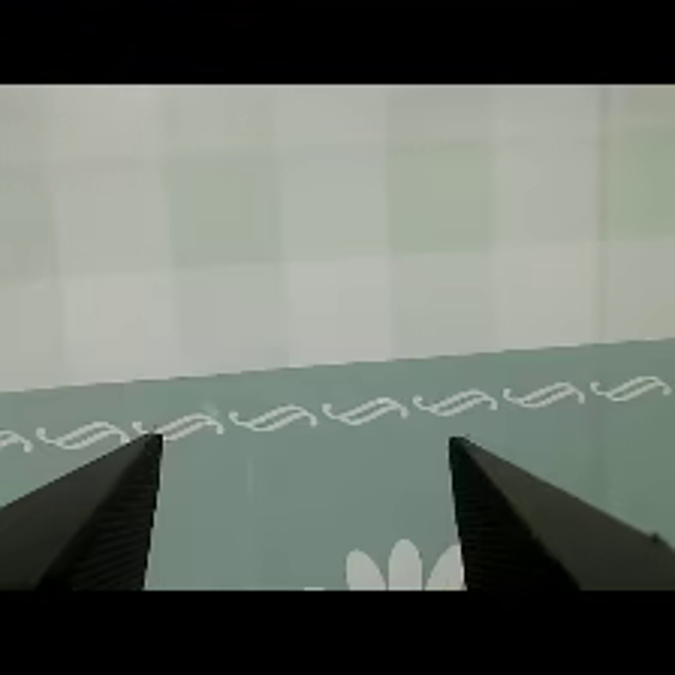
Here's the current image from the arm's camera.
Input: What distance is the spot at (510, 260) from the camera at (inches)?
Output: 10.8
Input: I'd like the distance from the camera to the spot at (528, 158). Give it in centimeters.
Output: 26.9
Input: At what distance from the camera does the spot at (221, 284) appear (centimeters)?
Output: 26.5
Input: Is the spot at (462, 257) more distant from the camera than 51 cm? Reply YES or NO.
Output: NO
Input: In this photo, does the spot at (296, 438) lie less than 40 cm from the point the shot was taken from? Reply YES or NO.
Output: YES
